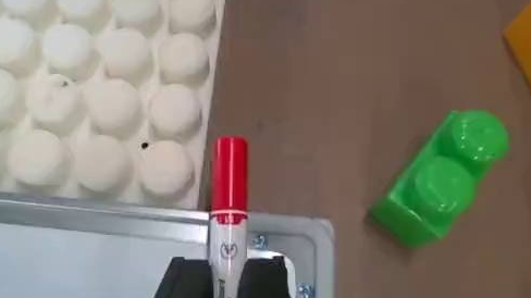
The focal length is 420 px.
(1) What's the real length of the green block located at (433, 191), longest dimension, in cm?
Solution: 7.6
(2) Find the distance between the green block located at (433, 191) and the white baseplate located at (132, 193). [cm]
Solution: 13.9
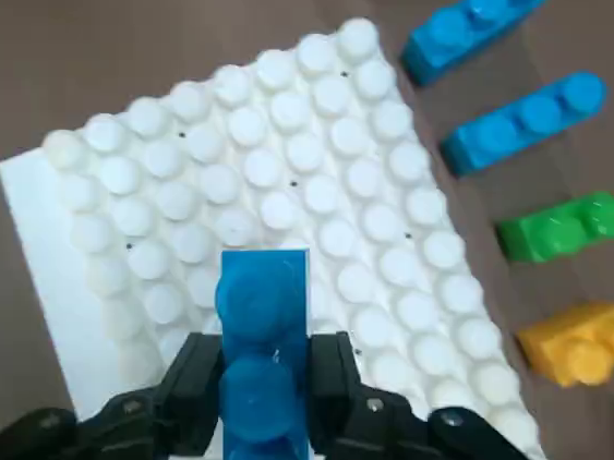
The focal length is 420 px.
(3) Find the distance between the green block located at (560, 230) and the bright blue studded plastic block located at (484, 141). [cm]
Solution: 7.4
